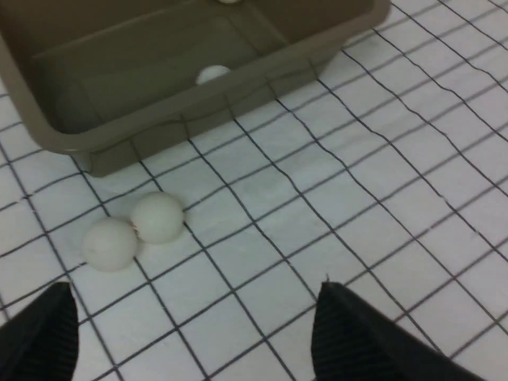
**With fingers that open to 70 mm, is the plain white ball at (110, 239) too wide for the gripper to close around it? Format: JSON**
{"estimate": false}

**Assuming the box at (101, 60) stays put, should the plain white ball be carried down or up in the picture to reach it? Format: JSON**
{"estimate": "up"}

**Which horizontal direction must the box at (101, 60) itself travel to be centred in the picture? Format: JSON**
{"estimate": "right"}

